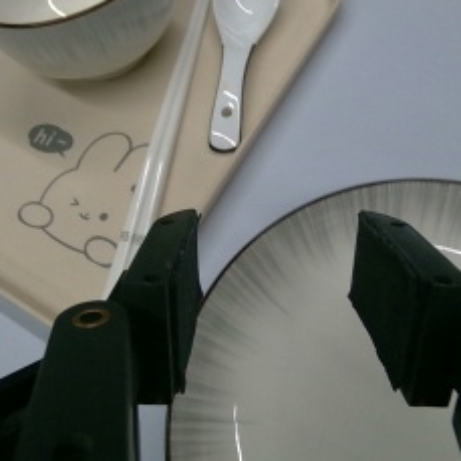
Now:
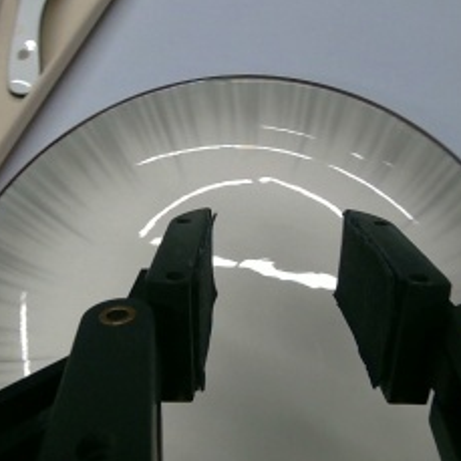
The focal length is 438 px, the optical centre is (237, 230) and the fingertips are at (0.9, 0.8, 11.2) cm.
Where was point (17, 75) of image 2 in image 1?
[219, 130]
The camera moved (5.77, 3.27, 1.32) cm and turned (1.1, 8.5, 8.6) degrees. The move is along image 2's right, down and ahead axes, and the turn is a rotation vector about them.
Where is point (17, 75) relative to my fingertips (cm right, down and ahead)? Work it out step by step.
Same point in image 1: (219, 130)
Lens distortion: small
Without the rotation = (219, 130) rotated by (-1.1, -8.5, -8.6) degrees = (139, 146)
Disparity in x = 139 - 17 = 122 px
Pixels from centre = 139 - 237 = -98 px
Depth = (focal length · move right - pixels from centre · move ahead) / disparity = (438 · 5.77 - (-98) · 1.32) / 122 = (2527.26 - (-129.36)) / 122 = 2656.62 / 122 = 21.8 cm
Right of the camera ≈ -11.1 cm
Down from the camera ≈ -7.8 cm
Offset = (right, down, depth) - fingertips = (-11.1, -7.8, 21.8) - (0.9, 0.8, 11.2) = (-12.0, -8.6, 10.6) cm
Is that point where the fingertips would close? no
